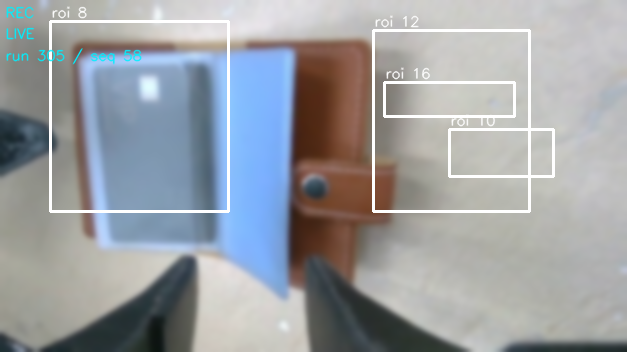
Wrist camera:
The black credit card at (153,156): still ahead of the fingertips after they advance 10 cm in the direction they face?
no
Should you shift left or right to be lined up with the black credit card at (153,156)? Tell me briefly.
Left, judging by the image.
